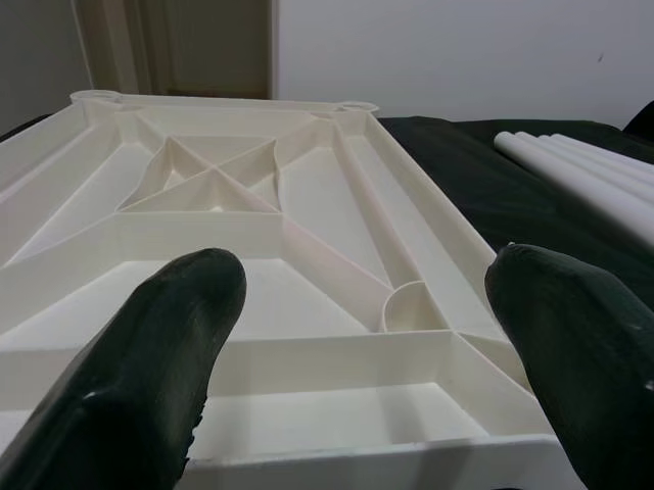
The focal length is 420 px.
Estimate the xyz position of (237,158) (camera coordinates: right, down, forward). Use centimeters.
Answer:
(-8.4, -7.5, 35.8)

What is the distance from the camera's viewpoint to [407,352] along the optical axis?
0.162 metres

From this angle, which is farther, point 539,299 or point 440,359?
point 440,359

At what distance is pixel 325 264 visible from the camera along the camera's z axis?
0.234m

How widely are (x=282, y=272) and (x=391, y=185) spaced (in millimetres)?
165

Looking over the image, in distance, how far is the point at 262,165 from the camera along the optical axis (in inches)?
14.83

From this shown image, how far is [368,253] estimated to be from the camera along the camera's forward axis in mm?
262

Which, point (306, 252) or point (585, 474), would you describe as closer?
point (585, 474)

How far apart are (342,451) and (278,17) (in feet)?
2.040

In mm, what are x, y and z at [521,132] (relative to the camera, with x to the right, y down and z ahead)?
(257, -155, 571)

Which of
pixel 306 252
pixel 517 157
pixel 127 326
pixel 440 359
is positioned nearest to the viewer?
pixel 127 326

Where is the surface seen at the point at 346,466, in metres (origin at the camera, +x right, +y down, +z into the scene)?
(0.003, 0.064, 0.119)

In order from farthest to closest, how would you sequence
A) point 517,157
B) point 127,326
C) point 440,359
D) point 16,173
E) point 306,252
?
1. point 517,157
2. point 16,173
3. point 306,252
4. point 440,359
5. point 127,326

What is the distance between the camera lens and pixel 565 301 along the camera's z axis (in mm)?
72

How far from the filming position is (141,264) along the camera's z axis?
24.6 cm

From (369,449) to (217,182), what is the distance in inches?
10.13

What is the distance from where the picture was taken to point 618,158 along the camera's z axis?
48.9 centimetres

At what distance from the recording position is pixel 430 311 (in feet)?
0.611

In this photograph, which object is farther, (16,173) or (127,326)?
(16,173)

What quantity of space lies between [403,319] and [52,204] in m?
0.258

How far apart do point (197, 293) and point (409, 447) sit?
0.261 ft

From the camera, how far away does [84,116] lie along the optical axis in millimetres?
445
